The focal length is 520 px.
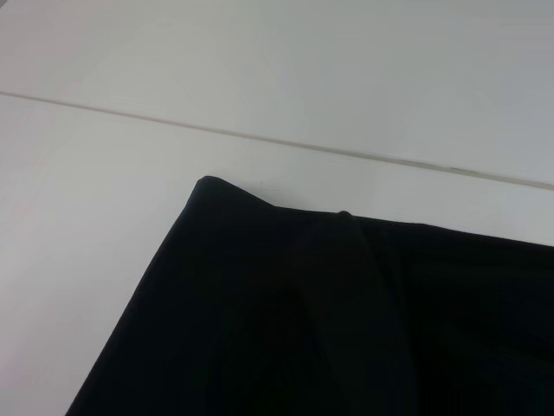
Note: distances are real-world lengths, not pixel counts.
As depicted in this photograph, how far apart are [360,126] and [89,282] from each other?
21.8cm

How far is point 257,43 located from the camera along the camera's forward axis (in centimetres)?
47.2

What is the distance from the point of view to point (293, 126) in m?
0.397

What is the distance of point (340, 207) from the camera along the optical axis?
33.9cm

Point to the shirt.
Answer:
(329, 321)

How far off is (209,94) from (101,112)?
104 mm

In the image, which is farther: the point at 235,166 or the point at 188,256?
the point at 235,166

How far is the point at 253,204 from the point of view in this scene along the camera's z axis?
1.157 ft

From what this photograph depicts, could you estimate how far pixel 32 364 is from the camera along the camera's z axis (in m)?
0.332

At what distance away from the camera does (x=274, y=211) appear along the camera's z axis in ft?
1.138

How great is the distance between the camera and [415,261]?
0.303 meters

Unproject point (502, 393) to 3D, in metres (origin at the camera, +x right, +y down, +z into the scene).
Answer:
(0.104, 0.087, 0.249)

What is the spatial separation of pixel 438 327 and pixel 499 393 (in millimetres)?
42

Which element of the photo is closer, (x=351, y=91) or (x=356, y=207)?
(x=356, y=207)

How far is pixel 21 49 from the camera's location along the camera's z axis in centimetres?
58.8

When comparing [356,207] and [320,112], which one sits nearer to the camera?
[356,207]

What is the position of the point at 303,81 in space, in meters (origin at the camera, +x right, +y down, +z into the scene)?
(0.017, -0.103, 0.423)

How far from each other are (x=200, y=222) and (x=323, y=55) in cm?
18.4
